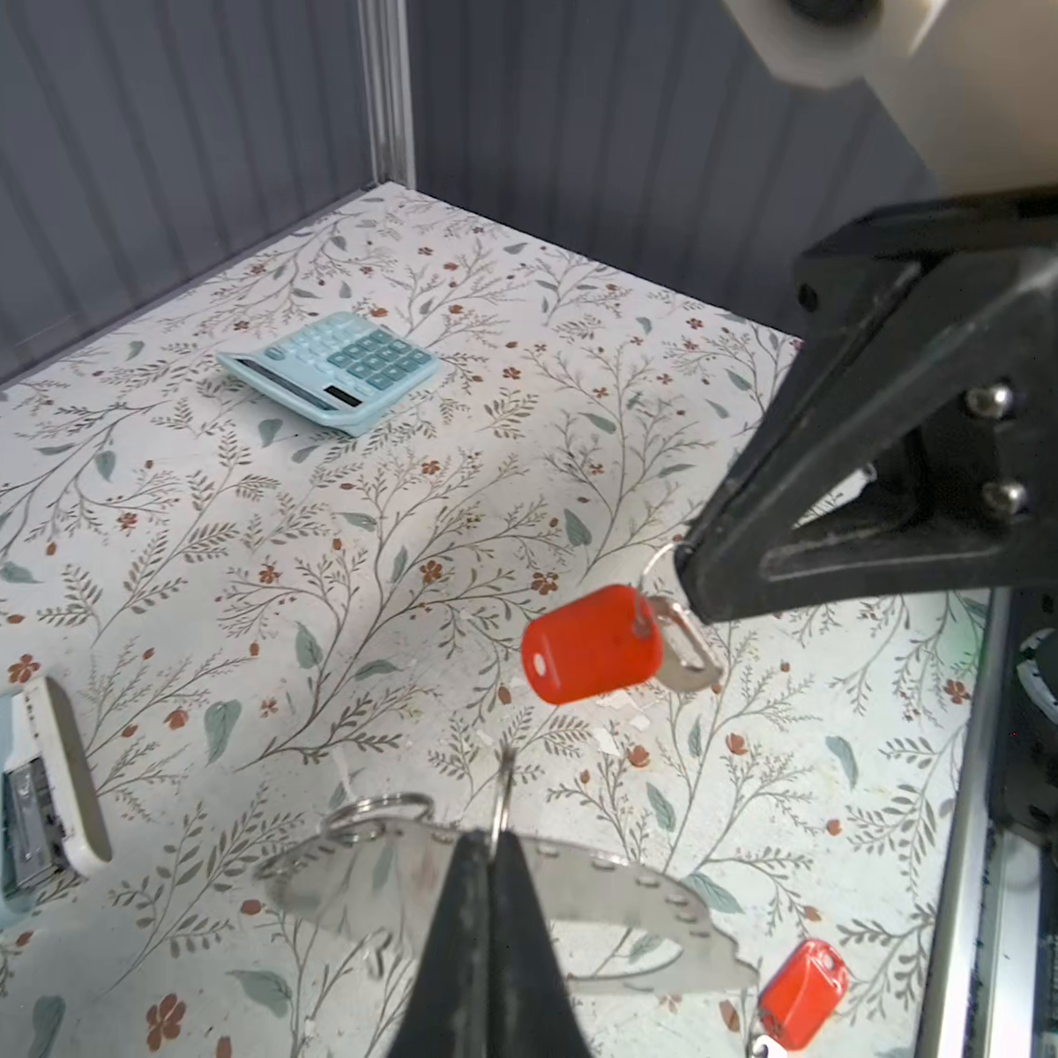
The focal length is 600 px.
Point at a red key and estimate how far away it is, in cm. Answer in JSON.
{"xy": [804, 994], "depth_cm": 26.6}
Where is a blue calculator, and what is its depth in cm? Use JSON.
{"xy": [339, 368], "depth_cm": 48.6}
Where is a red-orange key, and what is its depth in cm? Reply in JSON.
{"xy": [592, 648], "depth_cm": 12.6}
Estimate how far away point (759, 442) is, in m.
0.131
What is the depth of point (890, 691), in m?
0.356
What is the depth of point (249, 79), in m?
0.588
